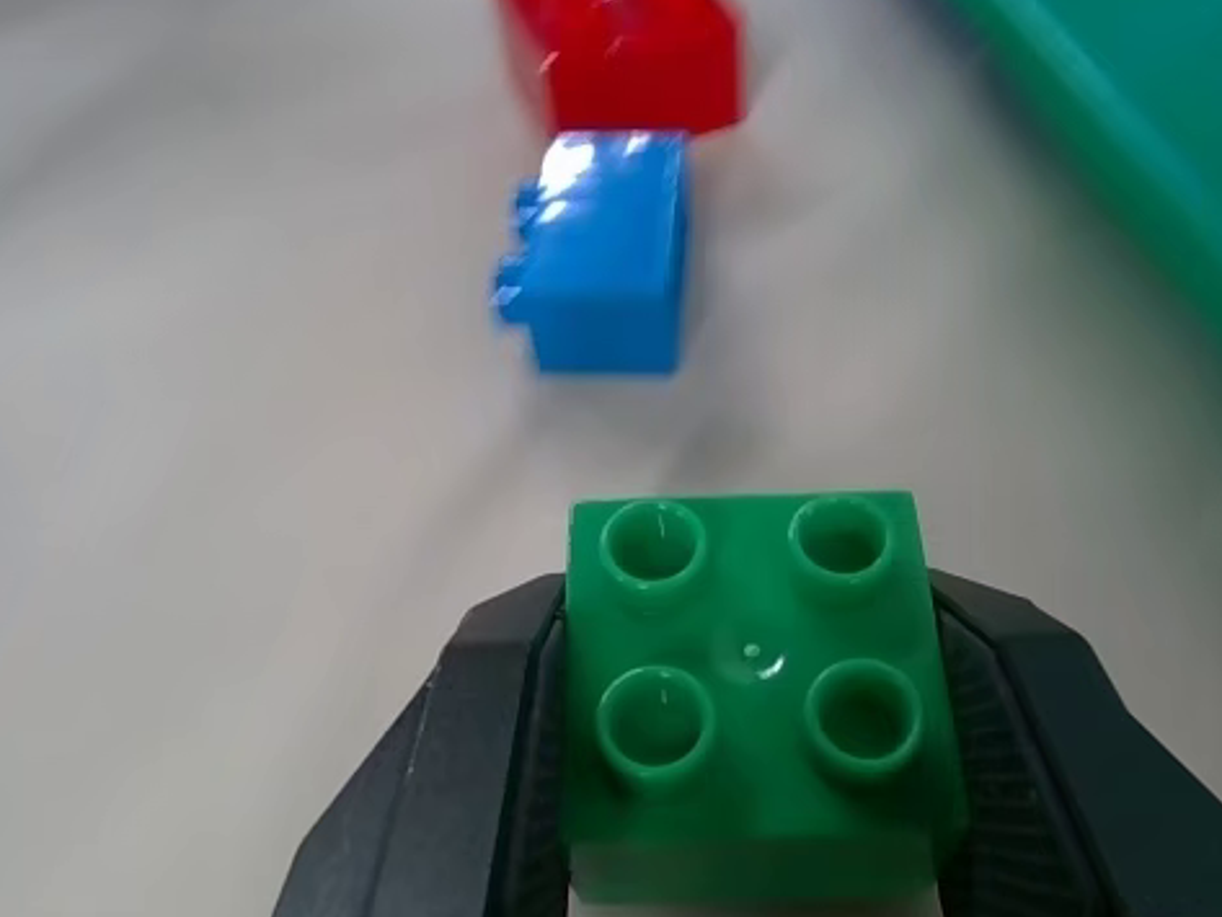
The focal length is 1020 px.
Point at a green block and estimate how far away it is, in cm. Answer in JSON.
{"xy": [758, 696], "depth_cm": 8.1}
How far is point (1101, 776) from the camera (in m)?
0.064
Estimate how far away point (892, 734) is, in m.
0.079
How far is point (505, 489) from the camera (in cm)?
13.0
